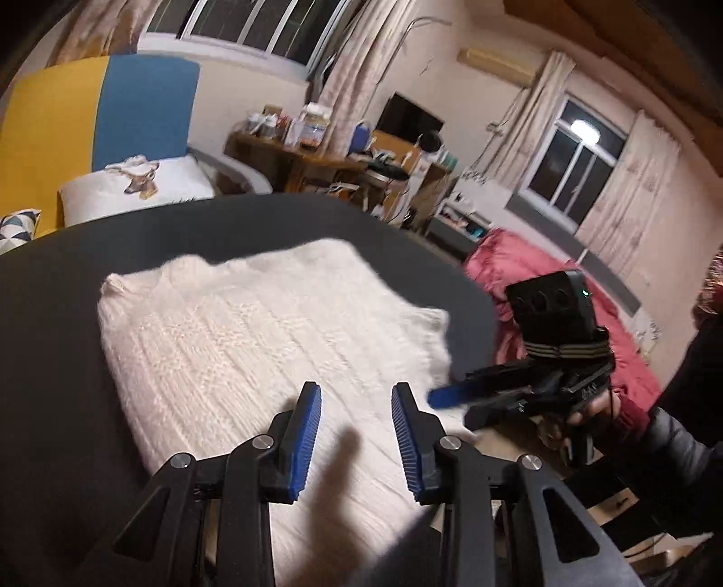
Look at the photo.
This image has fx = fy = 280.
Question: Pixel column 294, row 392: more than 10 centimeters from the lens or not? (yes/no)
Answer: Yes.

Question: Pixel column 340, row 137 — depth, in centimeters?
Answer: ~140.0 centimeters.

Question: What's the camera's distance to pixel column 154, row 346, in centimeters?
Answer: ~12.2 centimeters.

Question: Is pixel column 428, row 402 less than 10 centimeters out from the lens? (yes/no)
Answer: No.

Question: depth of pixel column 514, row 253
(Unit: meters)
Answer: ~1.158 meters.

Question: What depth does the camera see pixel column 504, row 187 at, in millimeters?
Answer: ~2246 millimeters.

